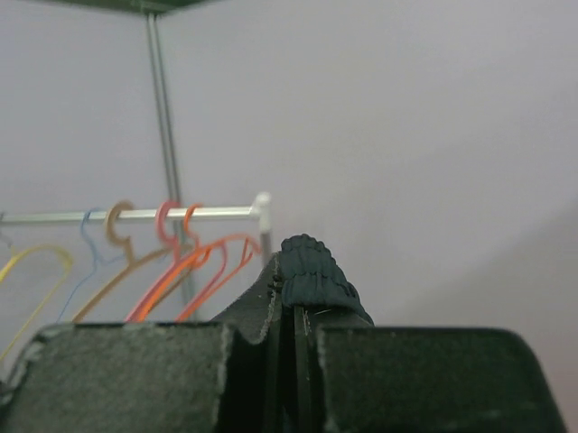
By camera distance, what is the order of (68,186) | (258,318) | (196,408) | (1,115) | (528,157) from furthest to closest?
(68,186), (1,115), (528,157), (258,318), (196,408)

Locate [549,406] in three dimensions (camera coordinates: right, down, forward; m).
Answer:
(0.022, 0.016, 0.030)

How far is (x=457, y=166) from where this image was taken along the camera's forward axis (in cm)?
55.8

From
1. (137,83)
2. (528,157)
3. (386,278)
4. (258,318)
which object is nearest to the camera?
(258,318)

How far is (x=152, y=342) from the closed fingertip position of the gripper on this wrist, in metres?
0.117

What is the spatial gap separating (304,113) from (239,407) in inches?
27.68

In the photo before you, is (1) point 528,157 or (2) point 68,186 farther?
(2) point 68,186

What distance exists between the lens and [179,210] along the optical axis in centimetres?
60.2

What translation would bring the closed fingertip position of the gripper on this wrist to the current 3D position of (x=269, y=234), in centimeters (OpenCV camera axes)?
(-4.0, 1.0, 47.1)

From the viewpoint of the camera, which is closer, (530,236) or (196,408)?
(196,408)

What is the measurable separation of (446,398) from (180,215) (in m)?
0.604

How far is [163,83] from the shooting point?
3.119ft

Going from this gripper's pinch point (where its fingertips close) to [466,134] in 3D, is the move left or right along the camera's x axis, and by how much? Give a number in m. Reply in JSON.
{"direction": "right", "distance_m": 0.267}

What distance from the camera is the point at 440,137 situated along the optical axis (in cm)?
56.3

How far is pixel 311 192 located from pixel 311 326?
679 mm

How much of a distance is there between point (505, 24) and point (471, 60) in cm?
5.6

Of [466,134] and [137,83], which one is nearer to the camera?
[466,134]

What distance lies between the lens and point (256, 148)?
810mm

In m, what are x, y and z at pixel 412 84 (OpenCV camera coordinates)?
(0.193, -0.217, 0.567)

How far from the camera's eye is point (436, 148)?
570 millimetres

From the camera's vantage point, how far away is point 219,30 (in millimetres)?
787

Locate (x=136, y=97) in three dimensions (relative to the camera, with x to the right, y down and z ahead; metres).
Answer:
(-0.416, -0.322, 0.933)

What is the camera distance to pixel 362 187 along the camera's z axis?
67.1cm

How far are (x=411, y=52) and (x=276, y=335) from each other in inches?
23.45

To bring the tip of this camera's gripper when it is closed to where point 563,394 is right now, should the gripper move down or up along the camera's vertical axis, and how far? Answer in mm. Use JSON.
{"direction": "down", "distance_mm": 259}

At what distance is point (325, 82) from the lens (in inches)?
26.04

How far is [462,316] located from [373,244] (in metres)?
0.200
